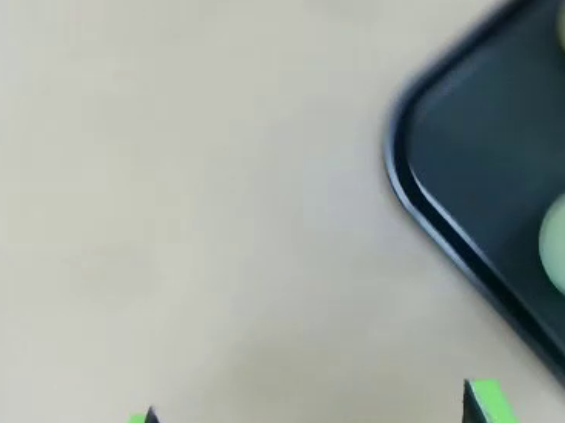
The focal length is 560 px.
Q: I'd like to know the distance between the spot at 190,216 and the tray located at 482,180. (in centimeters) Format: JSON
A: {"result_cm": 17.1}
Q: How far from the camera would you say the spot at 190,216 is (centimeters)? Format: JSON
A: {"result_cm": 32.8}
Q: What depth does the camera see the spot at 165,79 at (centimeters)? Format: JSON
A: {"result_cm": 33.5}
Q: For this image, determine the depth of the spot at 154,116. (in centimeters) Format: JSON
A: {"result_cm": 33.5}
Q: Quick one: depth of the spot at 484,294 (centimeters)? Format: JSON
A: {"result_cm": 29.7}
